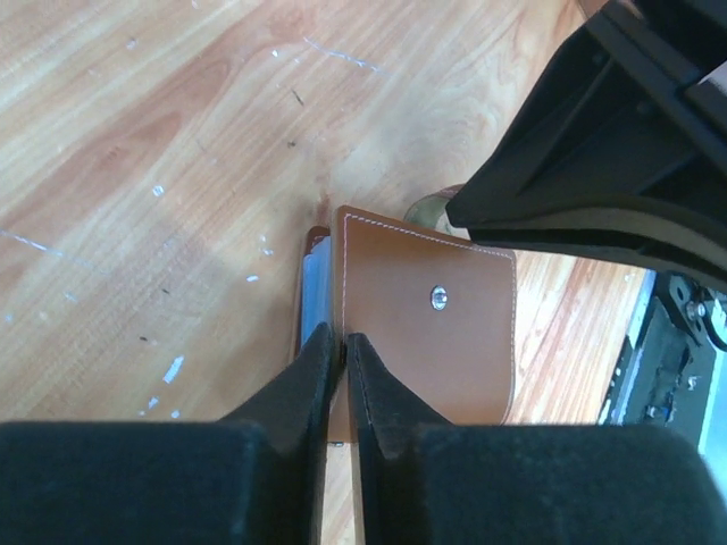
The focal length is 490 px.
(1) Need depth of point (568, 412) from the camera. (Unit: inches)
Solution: Approximately 10.5 in
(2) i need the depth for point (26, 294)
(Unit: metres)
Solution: Approximately 0.123 m
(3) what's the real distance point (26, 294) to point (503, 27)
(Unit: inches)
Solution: Approximately 10.1 in
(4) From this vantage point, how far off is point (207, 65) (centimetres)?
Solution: Approximately 16.1 cm
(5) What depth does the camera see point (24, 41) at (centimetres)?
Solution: Approximately 12.9 cm
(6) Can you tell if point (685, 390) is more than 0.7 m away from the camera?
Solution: No
